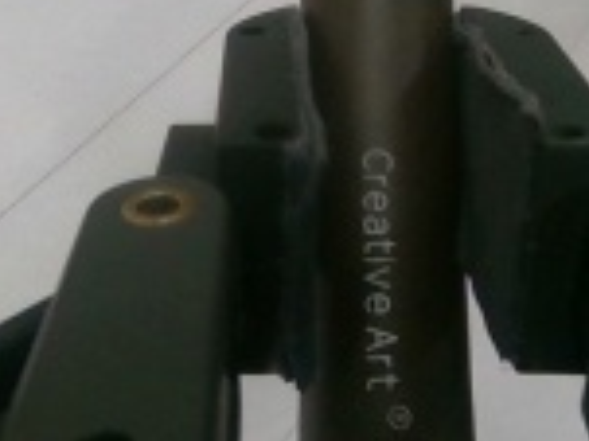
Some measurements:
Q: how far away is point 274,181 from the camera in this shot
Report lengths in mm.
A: 82 mm
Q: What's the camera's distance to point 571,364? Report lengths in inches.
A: 3.4 in
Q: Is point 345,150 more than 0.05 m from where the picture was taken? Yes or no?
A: yes
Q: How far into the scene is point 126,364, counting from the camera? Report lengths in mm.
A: 62 mm
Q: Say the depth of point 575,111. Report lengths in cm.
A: 8.4 cm
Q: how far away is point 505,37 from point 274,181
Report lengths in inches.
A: 1.4 in
